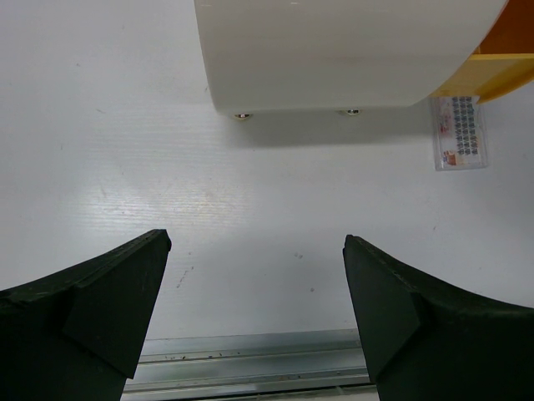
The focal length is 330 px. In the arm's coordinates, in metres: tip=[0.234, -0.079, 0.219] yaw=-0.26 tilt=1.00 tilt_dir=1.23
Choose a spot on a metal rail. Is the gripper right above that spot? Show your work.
Metal rail: at (250, 367)
Where the gripper would land: (239, 239)
Gap right in the picture: about 0.014 m
Gap up in the picture: about -0.137 m
Picture right, in the arm's axes = (cos(yaw), sin(yaw)) = (cos(-0.26), sin(-0.26)) = (0.966, -0.257)
Picture up, in the arm's axes = (-sin(yaw), cos(yaw)) = (0.257, 0.966)
Move = gap right * picture right + gap up * picture up = 0.014 * (0.966, -0.257) + (-0.137) * (0.257, 0.966) = (-0.022, -0.136) m
Target = tip + move = (0.234, -0.079) + (-0.022, -0.136) = (0.212, -0.215) m
Distance to move = sqrt((-0.022)^2 + (-0.136)^2) = 0.138 m
Lined up (within 0.02 m)? 0.138 >= 0.02, so no
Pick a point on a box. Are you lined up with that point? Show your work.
Box: at (350, 51)
Where the gripper would land: (239, 239)
Gap right in the picture: about 0.058 m
Gap up in the picture: about 0.111 m
Picture right, in the arm's axes = (cos(yaw), sin(yaw)) = (cos(-0.26), sin(-0.26)) = (0.966, -0.257)
Picture up, in the arm's axes = (-sin(yaw), cos(yaw)) = (0.257, 0.966)
Move = gap right * picture right + gap up * picture up = 0.058 * (0.966, -0.257) + 0.111 * (0.257, 0.966) = (0.085, 0.092) m
Target = tip + move = (0.234, -0.079) + (0.085, 0.092) = (0.319, 0.013) m
Distance to move = sqrt(0.085^2 + 0.092^2) = 0.125 m
Lined up (within 0.02 m)? 0.125 >= 0.02, so no
